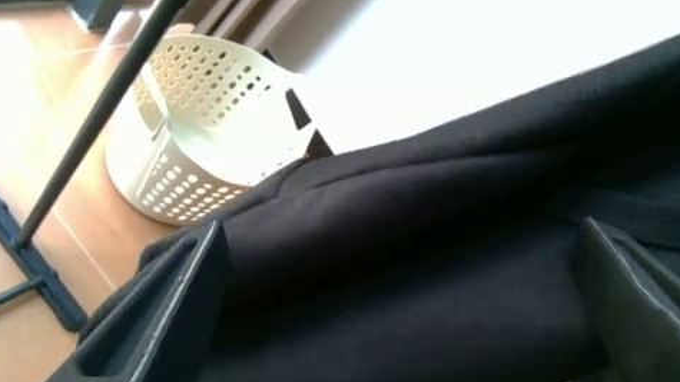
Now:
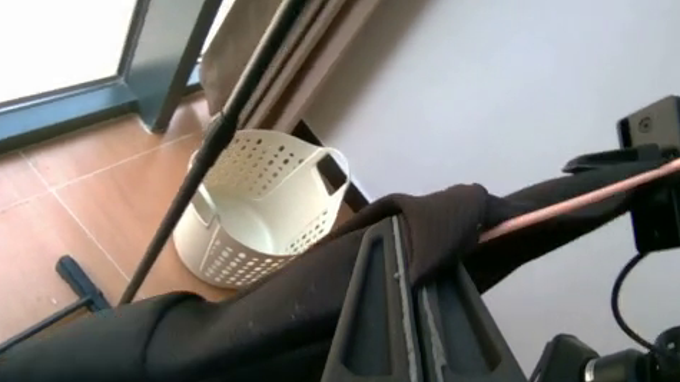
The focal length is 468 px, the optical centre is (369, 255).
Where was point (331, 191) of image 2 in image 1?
[299, 125]
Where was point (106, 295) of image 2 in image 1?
[12, 209]
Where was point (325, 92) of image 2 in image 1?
[300, 21]
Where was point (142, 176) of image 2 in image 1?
[72, 78]
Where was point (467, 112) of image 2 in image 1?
[456, 60]
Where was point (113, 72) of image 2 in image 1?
out of view
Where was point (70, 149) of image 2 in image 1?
out of view
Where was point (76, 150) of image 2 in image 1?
out of view
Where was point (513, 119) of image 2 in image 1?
[505, 73]
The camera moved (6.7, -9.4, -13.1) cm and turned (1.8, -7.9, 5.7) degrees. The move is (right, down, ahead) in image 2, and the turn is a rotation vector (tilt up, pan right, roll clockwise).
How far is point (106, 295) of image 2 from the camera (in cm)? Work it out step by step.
Match in image 1: (12, 209)
Lens distortion: small
Without the rotation = (12, 209) rotated by (-1.8, 7.9, -5.7) degrees = (103, 257)
Disparity in y = 257 - 295 = -38 px
Pixels from centre = 257 - 255 = 2 px
Depth = (focal length * move down - pixels from centre * move ahead) / disparity = (468 * (-9.4) - 2 * (-13.1)) / (-38) = (-4399.2 - (-26.2)) / (-38) = -4373 / (-38) = 115.1 cm
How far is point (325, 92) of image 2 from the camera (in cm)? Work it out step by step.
Match in image 1: (300, 21)
Lens distortion: small
Without the rotation = (300, 21) rotated by (-1.8, 7.9, -5.7) degrees = (344, 47)
Disparity in y = 47 - 92 = -45 px
Pixels from centre = 47 - 255 = -208 px
Depth = (focal length * move down - pixels from centre * move ahead) / disparity = (468 * (-9.4) - (-208) * (-13.1)) / (-45) = (-4399.2 - 2724.8) / (-45) = -7124 / (-45) = 158.3 cm
